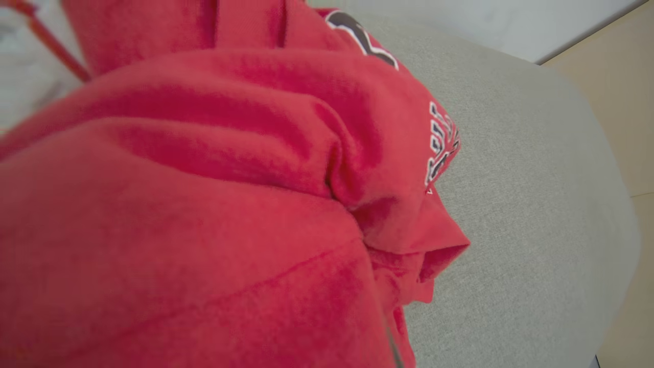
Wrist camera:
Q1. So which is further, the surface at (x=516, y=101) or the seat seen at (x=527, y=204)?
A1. The surface at (x=516, y=101)

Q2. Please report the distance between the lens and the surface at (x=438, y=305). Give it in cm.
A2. 15.0 centimetres

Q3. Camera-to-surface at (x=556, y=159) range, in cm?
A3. 23.4 centimetres

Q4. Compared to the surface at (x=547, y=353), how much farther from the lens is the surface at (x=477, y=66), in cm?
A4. 6.5 centimetres

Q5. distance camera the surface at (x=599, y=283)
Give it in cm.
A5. 21.6 centimetres

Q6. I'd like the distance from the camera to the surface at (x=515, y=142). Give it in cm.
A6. 21.5 centimetres

